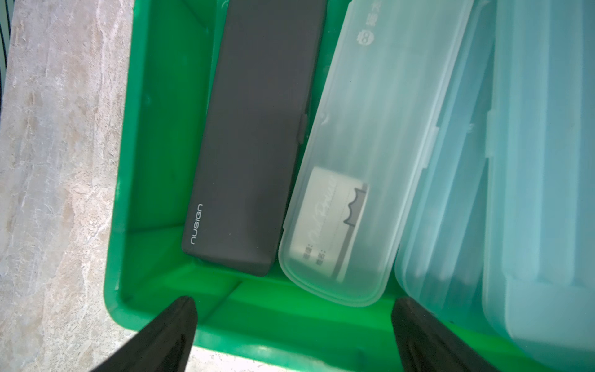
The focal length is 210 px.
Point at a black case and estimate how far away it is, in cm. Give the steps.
Location: (257, 118)
Edges: (206, 120), (302, 139)
Size in pixels = √((302 − 206)² + (139 − 120)²) = 98 px
Real size ≈ 7.0 cm
Distance = focal length × real size / size in pixels = 210 × 7.0 / 98 = 15.0 cm
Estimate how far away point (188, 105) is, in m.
0.157
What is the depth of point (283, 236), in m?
0.146
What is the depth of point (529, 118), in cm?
11.1
